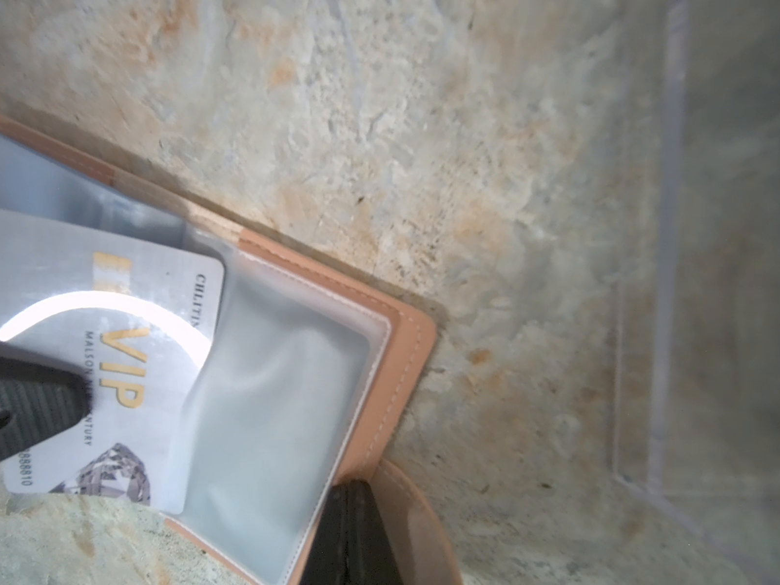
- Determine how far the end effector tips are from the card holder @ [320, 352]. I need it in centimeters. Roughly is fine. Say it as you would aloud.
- Four centimetres.
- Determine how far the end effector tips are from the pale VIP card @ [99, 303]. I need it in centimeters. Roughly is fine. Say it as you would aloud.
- Nine centimetres.
